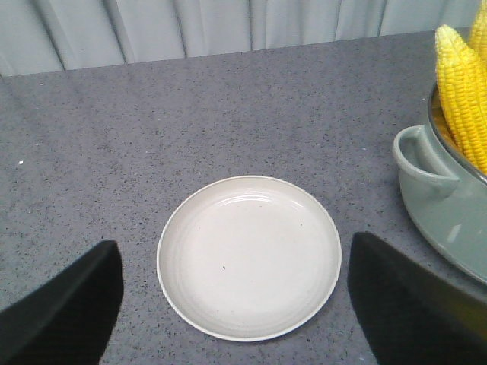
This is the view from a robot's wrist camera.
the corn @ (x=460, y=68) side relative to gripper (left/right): Right.
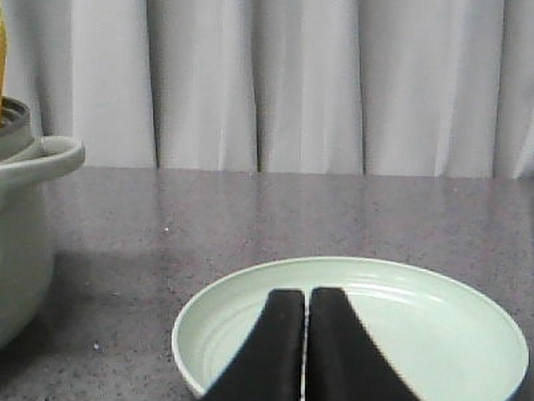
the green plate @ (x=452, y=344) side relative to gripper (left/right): Right.
